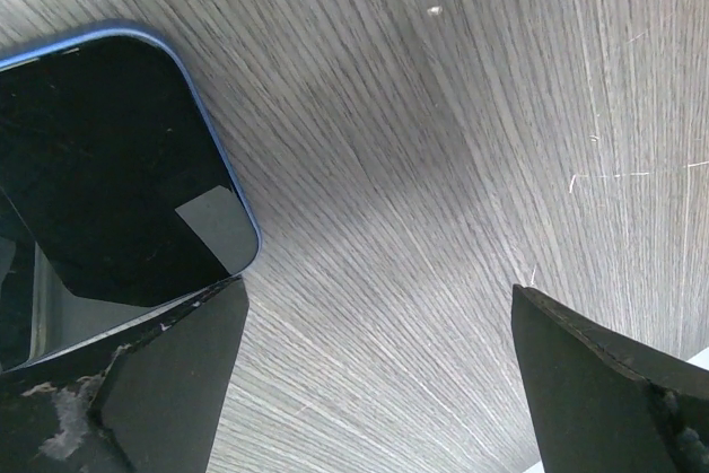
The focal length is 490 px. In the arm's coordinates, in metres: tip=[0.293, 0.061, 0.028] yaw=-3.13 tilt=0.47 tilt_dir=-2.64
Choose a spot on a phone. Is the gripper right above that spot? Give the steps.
Phone: at (77, 215)
Going straight down, the gripper lands at: (351, 255)
Gap right in the picture ≈ -0.069 m
Gap up in the picture ≈ 0.041 m
Picture right, in the arm's axes = (cos(yaw), sin(yaw)) = (cos(-3.13), sin(-3.13)) = (-1.000, -0.012)
Picture up, in the arm's axes = (-sin(yaw), cos(yaw)) = (0.012, -1.000)
Move = gap right · picture right + gap up · picture up = -0.069 · (-1.000, -0.012) + 0.041 · (0.012, -1.000) = (0.069, -0.040) m
Target = tip + move = (0.293, 0.061) + (0.069, -0.040) = (0.362, 0.021) m
Distance to move = √(0.069² + (-0.040)²) = 0.080 m
Lined up (within 0.02 m)? 0.080 ≥ 0.02, so no
